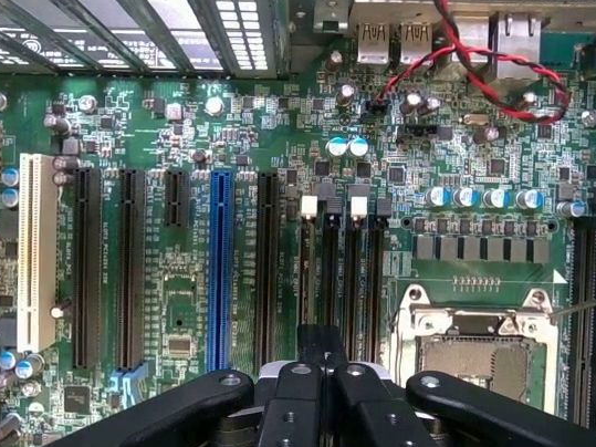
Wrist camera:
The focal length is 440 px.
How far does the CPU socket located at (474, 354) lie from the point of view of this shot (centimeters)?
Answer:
20.0
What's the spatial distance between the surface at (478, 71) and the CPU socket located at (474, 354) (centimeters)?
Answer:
12.5
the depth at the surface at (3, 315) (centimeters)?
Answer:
19.6
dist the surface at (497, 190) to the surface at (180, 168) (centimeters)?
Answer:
14.1
